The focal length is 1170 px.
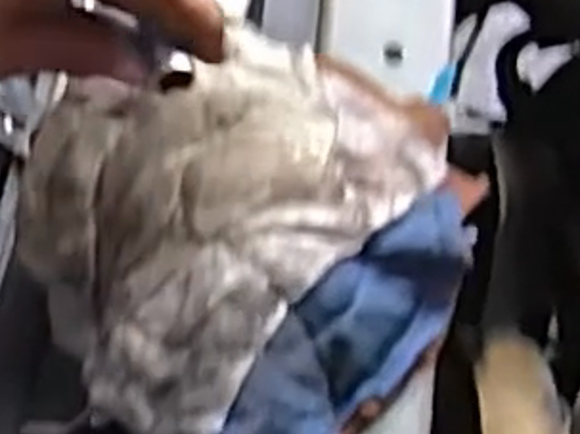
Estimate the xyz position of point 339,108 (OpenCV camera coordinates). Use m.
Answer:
(0.020, -0.045, 0.488)

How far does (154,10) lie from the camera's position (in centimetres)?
39.2

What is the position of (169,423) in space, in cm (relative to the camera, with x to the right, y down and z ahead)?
(-4.4, 7.6, 42.7)

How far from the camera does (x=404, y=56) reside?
50.3 cm

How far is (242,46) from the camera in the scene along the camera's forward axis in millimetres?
494

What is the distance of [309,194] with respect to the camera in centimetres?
45.4

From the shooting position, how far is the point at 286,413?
1.376 feet

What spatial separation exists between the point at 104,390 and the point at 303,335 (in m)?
0.08

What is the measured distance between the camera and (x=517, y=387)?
2.163ft

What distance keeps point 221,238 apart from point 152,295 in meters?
0.03

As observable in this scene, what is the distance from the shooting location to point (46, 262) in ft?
1.48

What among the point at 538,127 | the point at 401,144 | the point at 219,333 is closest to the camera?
the point at 219,333

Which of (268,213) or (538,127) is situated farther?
(538,127)

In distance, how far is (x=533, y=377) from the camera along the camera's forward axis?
66.4 centimetres

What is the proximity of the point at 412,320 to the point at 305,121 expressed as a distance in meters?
0.09

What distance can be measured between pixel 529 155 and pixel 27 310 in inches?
16.32

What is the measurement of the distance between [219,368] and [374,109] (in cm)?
13.4

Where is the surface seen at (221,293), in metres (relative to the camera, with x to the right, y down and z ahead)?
(-0.026, 0.028, 0.432)

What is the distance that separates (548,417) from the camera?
64.5 cm

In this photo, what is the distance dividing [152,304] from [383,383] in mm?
92

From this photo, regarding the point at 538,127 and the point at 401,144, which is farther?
the point at 538,127

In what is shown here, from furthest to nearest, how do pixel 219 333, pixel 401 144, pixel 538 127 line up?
pixel 538 127 → pixel 401 144 → pixel 219 333
